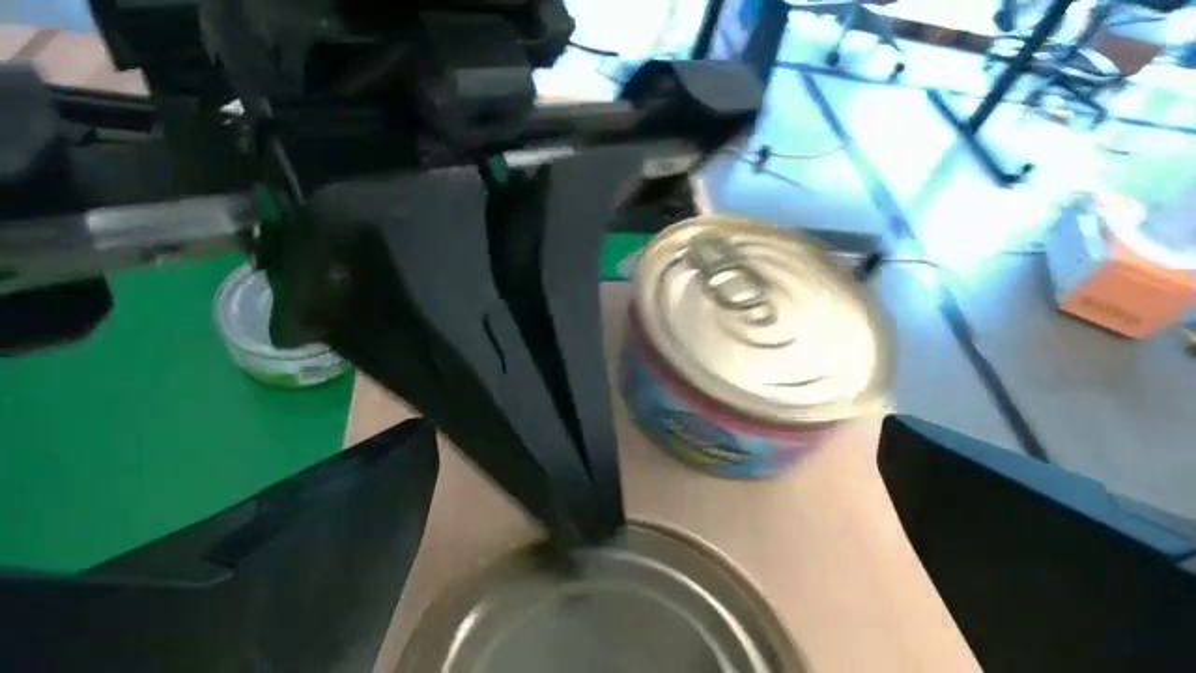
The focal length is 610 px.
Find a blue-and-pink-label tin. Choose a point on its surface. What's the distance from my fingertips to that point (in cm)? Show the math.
Where the fingertips would meet: at (668, 442), depth ~ 10.9 cm
Blue-and-pink-label tin: at (757, 356), depth ~ 18.2 cm
Forward = object depth - fingertip depth = 18.2 - 10.9 = 7.3 cm
Right of the fingertips ~ 3.4 cm
Down from the fingertips ~ -1.3 cm
Distance = sqrt(forward**2 + right**2 + down**2) = sqrt(7.3**2 + 3.4**2 + (-1.3)**2) = 8.2 cm
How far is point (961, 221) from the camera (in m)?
2.27
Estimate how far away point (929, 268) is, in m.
2.05
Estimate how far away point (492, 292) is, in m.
0.12
